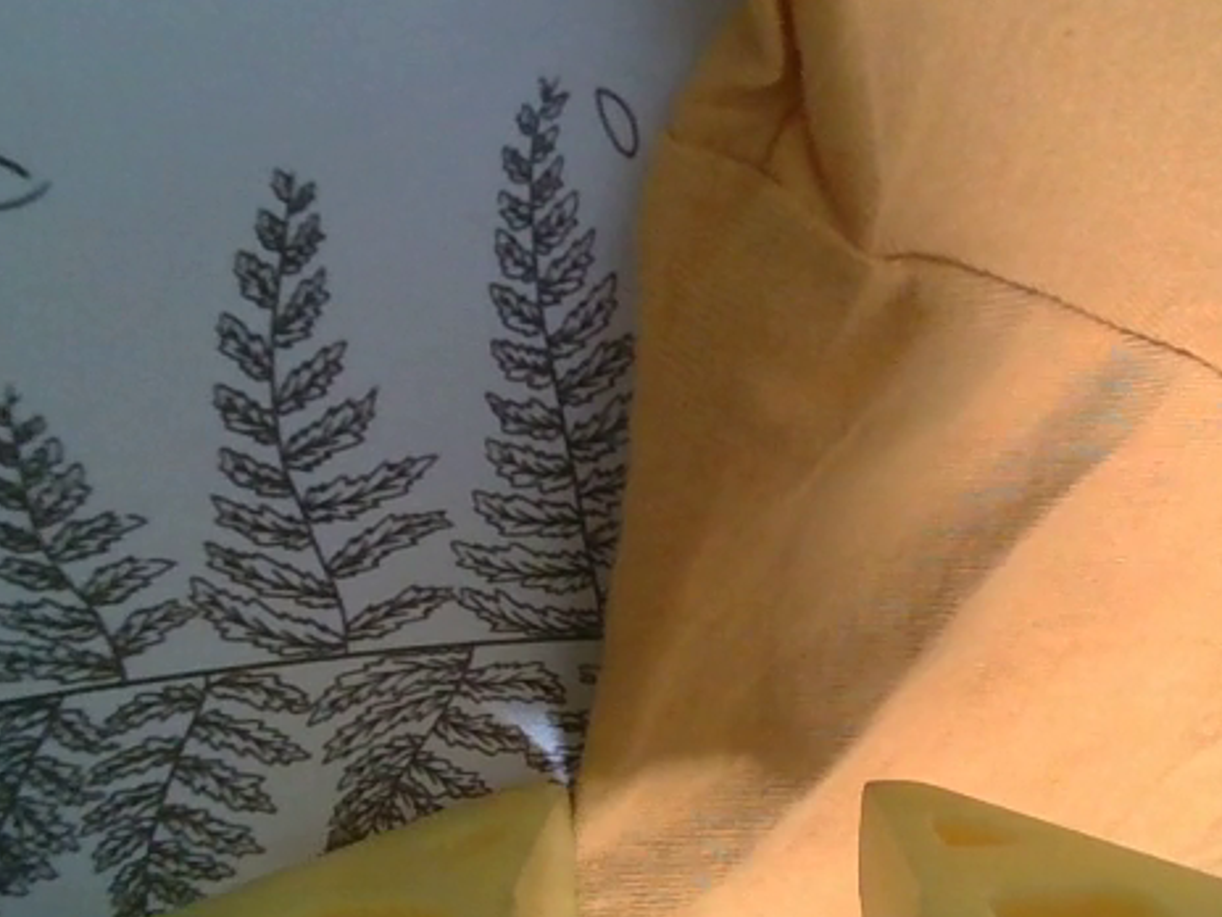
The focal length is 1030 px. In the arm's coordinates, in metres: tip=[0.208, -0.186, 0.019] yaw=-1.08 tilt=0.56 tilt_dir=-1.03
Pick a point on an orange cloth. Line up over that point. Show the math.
Orange cloth: pixel (1086, 425)
Going straight down, the gripper lands at: (683, 786)
Error right in the image ≈ 0.049 m
Error up in the image ≈ 0.027 m
Image right, in the arm's axes = (cos(yaw), sin(yaw)) = (cos(-1.08), sin(-1.08)) = (0.471, -0.882)
Image up, in the arm's axes = (-sin(yaw), cos(yaw)) = (0.882, 0.471)
Move = error right * image right + error up * image up = 0.049 * (0.471, -0.882) + 0.027 * (0.882, 0.471) = (0.047, -0.031) m
Target = tip + move = (0.208, -0.186) + (0.047, -0.031) = (0.255, -0.217) m
Length of the move = sqrt(0.047^2 + (-0.031)^2) = 0.056 m
Lined up to begin with (within 0.02 m)? 0.056 >= 0.02, so no
